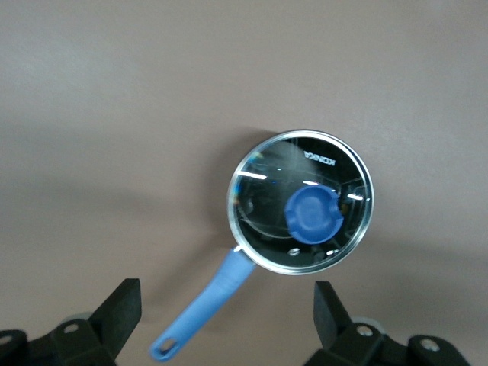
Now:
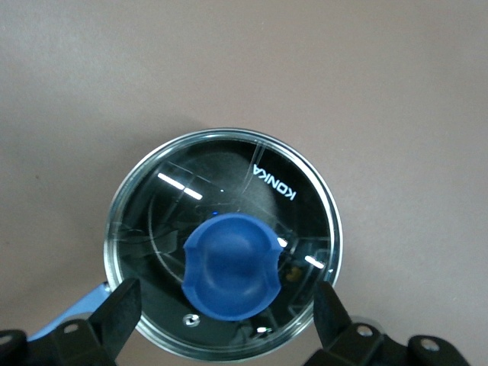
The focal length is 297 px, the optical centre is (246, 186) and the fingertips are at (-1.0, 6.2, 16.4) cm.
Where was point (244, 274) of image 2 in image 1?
[320, 216]
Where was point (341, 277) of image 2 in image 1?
[377, 201]
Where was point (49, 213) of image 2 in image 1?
[173, 218]
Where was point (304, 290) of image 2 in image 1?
[353, 218]
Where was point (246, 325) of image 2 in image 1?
[319, 252]
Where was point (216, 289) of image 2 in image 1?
[307, 228]
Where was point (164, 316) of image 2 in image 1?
[275, 255]
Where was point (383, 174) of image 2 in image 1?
[389, 121]
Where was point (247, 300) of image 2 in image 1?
[326, 229]
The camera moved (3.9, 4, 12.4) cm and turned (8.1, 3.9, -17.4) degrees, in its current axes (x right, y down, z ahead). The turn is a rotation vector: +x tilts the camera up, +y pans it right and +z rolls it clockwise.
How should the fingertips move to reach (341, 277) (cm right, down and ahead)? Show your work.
In image 1: (377, 201)
Lens distortion: small
Without the rotation = (377, 201) rotated by (-8.1, -3.9, 17.4) degrees = (340, 278)
Disparity in x = 340 - 341 = -1 px, too small to triangulate
Estimated depth ≈ 31.5 cm
Right of the camera = (x - centre x) × depth / focal length = (341 - 246) × 31.5 / 297 = 10.1 cm
Down from the camera = (y - centre y) × depth / focal length = (277 - 186) × 31.5 / 297 = 9.7 cm
From the fingertips = (right, down, depth) - fingertips = (10.1, 9.7, 31.5) - (-1.0, 6.2, 16.4) = (11.1, 3.5, 15.1) cm
Would the fingertips close on that exact spot? no
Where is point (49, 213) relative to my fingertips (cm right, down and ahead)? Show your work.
In image 1: (173, 218)
Lens distortion: small
Without the rotation = (173, 218) rotated by (-8.1, -3.9, 17.4) degrees = (137, 234)
Disparity in x = 137 - 49 = 88 px
Pixels from centre = 137 - 246 = -109 px
Depth = (focal length × move right - pixels from centre × move ahead) / disparity = (297 × 3.9 - (-109) × 12.4) / 88 = (1158.3 - (-1351.6)) / 88 = 2509.9 / 88 = 28.5 cm
Right of the camera ≈ -19.2 cm
Down from the camera ≈ 2.6 cm
From the fingertips = (right, down, depth) - fingertips = (-19.2, 2.6, 28.5) - (-1.0, 6.2, 16.4) = (-18.2, -3.6, 12.1) cm
Would the fingertips close on that exact spot? no
